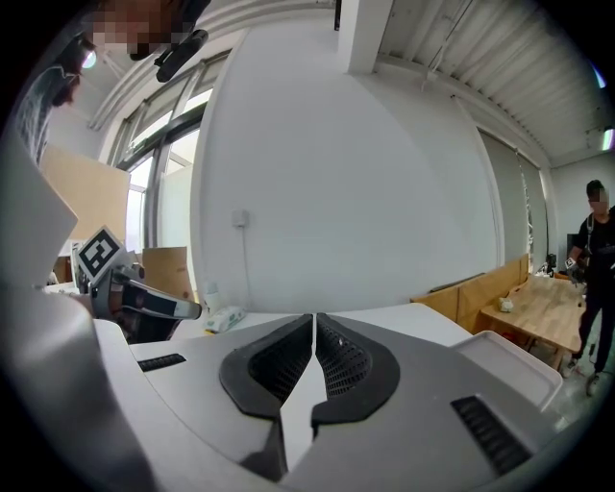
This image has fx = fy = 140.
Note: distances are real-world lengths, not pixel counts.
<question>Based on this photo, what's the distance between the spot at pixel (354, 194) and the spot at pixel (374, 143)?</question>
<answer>Around 36.5 centimetres.</answer>
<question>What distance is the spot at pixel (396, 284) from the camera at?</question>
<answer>Roughly 72.4 centimetres from the viewpoint.</answer>
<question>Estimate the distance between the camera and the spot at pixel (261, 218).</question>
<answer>The spot at pixel (261, 218) sits about 75.2 centimetres away.</answer>
